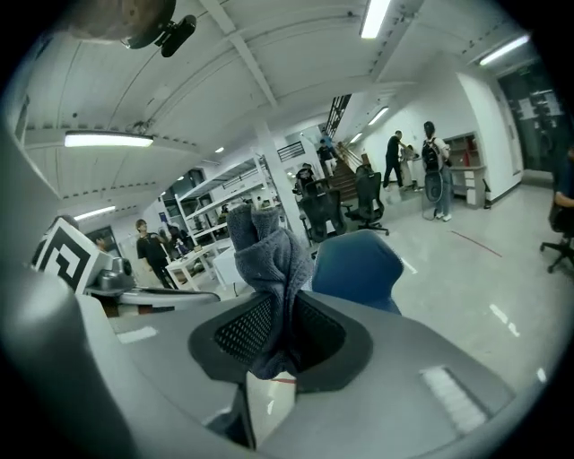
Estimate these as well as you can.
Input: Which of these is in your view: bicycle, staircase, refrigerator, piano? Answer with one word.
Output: Staircase
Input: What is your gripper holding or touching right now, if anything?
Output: My gripper is holding a dark grey cloth.
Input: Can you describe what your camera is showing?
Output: I see a wide fisheye view of a bright indoor workspace with a grey cloth in front, a blue chair, black office chairs, several people and a staircase in the background.
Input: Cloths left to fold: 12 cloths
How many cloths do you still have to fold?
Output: I still have 12 cloths left to fold.
Input: Which is nearer to the camera, would you say: the chair @ column 360, row 266 or pixel column 195, row 191?
Output: chair @ column 360, row 266
